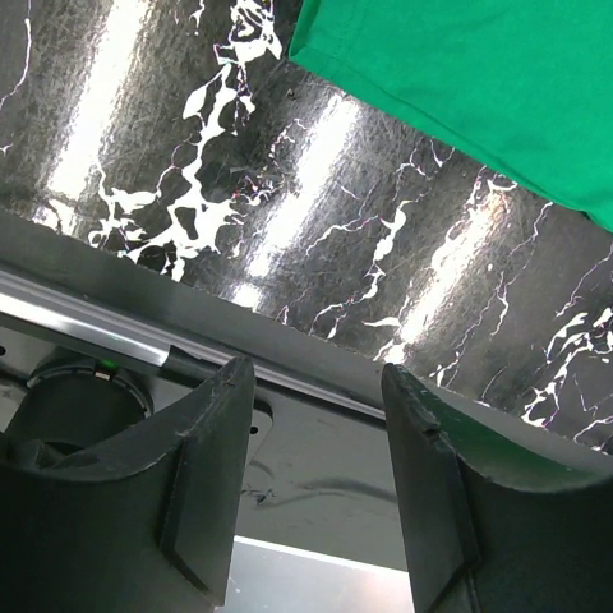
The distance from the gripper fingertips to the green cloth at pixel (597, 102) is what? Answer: 20.7 cm away.
